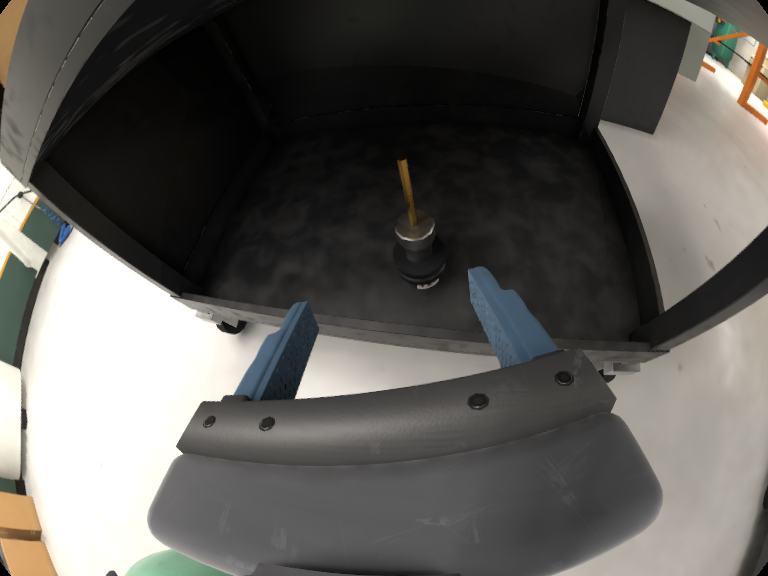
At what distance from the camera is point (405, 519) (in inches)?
1.38

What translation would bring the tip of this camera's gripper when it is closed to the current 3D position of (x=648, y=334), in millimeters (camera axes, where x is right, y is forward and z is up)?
(315, 81, -49)

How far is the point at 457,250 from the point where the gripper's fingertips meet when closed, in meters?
0.262

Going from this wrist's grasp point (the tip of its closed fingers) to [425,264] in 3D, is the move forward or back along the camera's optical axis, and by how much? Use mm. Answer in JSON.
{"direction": "forward", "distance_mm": 170}

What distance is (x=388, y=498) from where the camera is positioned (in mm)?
39

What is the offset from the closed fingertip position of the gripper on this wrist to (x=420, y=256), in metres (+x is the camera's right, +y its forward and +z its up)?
(0.037, 0.159, 0.042)

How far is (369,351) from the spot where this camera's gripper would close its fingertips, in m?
0.371

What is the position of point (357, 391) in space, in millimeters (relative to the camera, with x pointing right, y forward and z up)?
(-47, 477, -183)

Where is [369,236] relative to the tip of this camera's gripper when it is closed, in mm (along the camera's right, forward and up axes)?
(-25, 274, 85)

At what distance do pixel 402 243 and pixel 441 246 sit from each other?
62mm

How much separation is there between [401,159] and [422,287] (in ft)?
0.613

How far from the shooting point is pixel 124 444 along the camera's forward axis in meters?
0.499

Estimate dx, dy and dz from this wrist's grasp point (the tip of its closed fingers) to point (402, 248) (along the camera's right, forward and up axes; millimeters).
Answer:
(19, 186, 55)

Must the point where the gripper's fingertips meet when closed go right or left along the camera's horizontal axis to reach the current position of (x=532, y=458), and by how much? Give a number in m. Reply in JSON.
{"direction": "right", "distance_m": 0.023}

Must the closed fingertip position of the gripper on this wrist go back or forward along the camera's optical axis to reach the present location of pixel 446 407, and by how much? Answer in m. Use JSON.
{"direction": "back", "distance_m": 0.097}

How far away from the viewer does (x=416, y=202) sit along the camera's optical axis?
1.441 ft

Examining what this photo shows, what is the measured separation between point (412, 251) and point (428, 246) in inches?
0.72

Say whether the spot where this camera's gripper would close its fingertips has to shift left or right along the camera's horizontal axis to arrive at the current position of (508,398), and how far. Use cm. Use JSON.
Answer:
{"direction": "right", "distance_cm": 2.3}

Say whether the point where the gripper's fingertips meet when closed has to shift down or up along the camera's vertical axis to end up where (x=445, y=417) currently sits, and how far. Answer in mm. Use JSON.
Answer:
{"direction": "down", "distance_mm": 20}

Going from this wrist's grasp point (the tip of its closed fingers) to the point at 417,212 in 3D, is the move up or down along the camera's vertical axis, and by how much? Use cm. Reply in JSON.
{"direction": "up", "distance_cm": 8.6}
